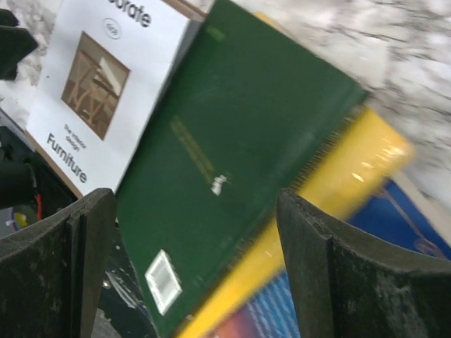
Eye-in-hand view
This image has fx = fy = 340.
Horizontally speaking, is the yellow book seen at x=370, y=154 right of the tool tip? yes
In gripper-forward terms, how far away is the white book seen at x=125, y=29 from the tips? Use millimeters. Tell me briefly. Around 180 millimetres forward.
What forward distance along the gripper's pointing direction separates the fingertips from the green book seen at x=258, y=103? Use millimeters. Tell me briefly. The green book seen at x=258, y=103: 76 millimetres.
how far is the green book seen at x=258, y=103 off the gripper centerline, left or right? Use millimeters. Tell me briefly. Estimate: 37 millimetres to the right.
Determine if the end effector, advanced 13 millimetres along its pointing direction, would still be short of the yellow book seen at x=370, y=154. yes
